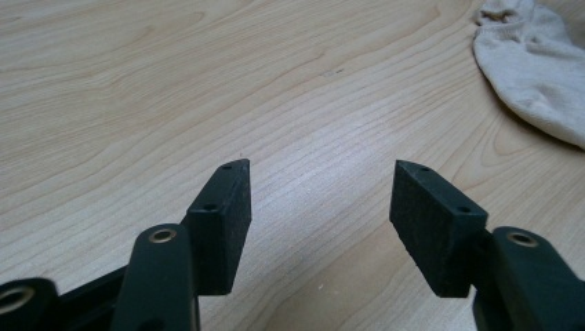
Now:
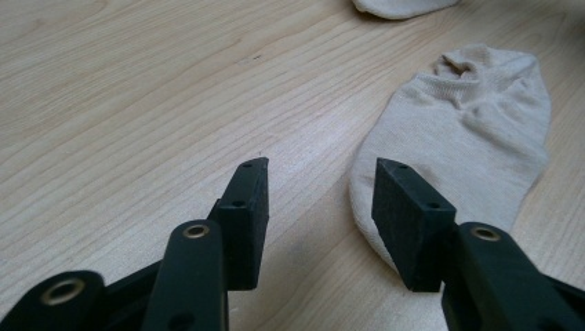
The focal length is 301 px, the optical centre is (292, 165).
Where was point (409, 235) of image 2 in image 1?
on the gripper
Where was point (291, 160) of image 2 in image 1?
[377, 166]
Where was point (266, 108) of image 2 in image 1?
[352, 117]
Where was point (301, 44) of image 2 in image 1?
[379, 61]
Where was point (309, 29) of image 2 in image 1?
[385, 48]
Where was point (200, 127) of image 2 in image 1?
[294, 130]
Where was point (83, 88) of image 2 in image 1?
[190, 88]
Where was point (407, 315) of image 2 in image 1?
hidden
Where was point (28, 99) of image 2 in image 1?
[145, 95]
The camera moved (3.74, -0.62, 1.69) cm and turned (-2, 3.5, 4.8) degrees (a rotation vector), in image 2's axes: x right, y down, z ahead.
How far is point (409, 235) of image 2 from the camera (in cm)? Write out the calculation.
Match in image 1: it moves with the camera, so can't triangulate
Estimated depth ~ 7.8 cm
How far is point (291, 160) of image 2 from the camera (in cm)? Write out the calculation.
Match in image 1: (377, 166)
Lens distortion: small
Without the rotation = (377, 166) rotated by (2, -3.5, -4.8) degrees = (357, 149)
Parallax in x = 357 - 291 = 66 px
Pixels from centre = 357 - 292 = 65 px
Depth = (focal length * move right - pixels from centre * move ahead) / parallax = (301 * 3.74 - 65 * 1.69) / 66 = (1125.74 - 109.85) / 66 = 1015.89 / 66 = 15.4 cm
